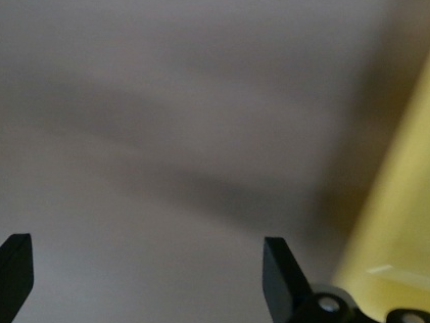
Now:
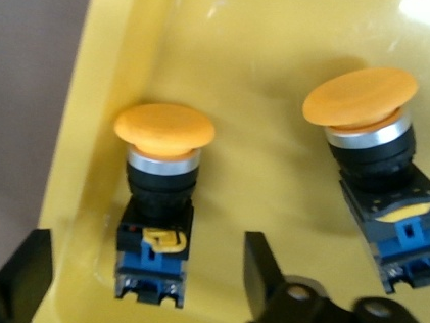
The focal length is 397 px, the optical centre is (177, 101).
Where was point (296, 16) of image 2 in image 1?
out of view
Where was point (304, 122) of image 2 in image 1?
out of view
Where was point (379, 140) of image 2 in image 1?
out of view
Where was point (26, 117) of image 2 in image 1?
[319, 142]
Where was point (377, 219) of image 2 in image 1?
out of view
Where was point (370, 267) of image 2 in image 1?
out of view
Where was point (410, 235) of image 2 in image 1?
out of view
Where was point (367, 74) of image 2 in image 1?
out of view
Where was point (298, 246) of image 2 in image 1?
out of view
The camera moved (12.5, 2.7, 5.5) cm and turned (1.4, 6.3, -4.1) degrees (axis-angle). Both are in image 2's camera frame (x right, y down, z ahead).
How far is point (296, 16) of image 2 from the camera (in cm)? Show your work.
Match in image 1: out of view, so can't triangulate
Depth ~ 15.7 cm
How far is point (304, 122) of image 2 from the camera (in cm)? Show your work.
Match in image 1: out of view, so can't triangulate
Depth ~ 16.9 cm
